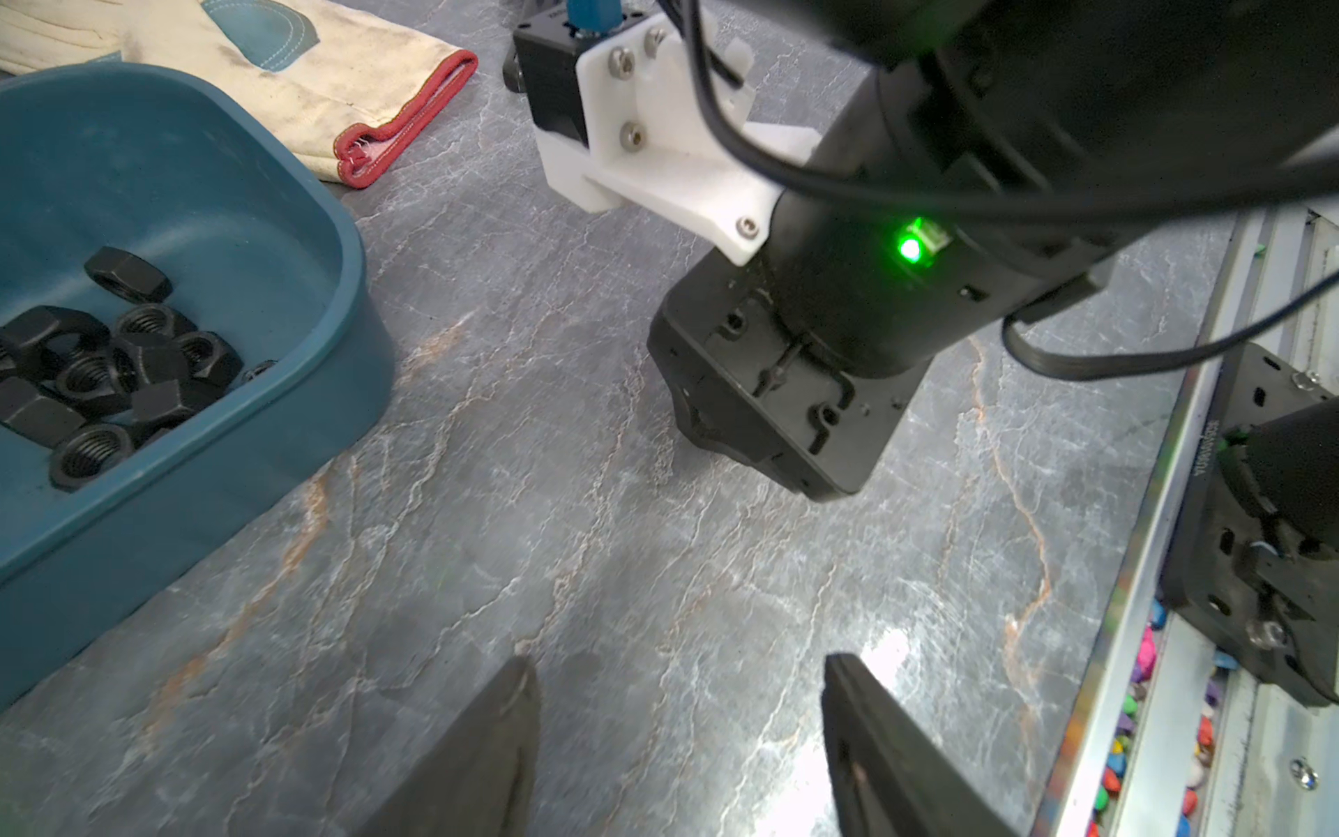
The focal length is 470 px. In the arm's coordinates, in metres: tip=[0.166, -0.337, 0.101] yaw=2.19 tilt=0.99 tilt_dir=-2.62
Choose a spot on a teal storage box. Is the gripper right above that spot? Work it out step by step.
Teal storage box: pixel (146, 167)
Where the gripper would land: (639, 684)
Error right in the image ≈ -0.210 m
Error up in the image ≈ 0.173 m
Image right, in the arm's axes = (cos(yaw), sin(yaw)) = (cos(2.19), sin(2.19)) = (-0.580, 0.814)
Image up, in the arm's axes = (-sin(yaw), cos(yaw)) = (-0.814, -0.580)
Move = error right × image right + error up × image up = -0.210 × (-0.580, 0.814) + 0.173 × (-0.814, -0.580) = (-0.019, -0.271) m
New position = tip + move = (0.166, -0.337) + (-0.019, -0.271) = (0.147, -0.608) m
Distance to move = √((-0.019)² + (-0.271)²) = 0.272 m
Lined up (within 0.02 m)? 0.272 ≥ 0.02, so no
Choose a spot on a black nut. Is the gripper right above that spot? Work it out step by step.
Black nut: pixel (118, 271)
Where the gripper would land: (639, 684)
Error right in the image ≈ -0.217 m
Error up in the image ≈ 0.137 m
Image right, in the arm's axes = (cos(yaw), sin(yaw)) = (cos(2.19), sin(2.19)) = (-0.580, 0.814)
Image up, in the arm's axes = (-sin(yaw), cos(yaw)) = (-0.814, -0.580)
Move = error right × image right + error up × image up = -0.217 × (-0.580, 0.814) + 0.137 × (-0.814, -0.580) = (0.014, -0.256) m
New position = tip + move = (0.166, -0.337) + (0.014, -0.256) = (0.180, -0.593) m
Distance to move = √(0.014² + (-0.256)²) = 0.256 m
Lined up (within 0.02 m)? 0.256 ≥ 0.02, so no
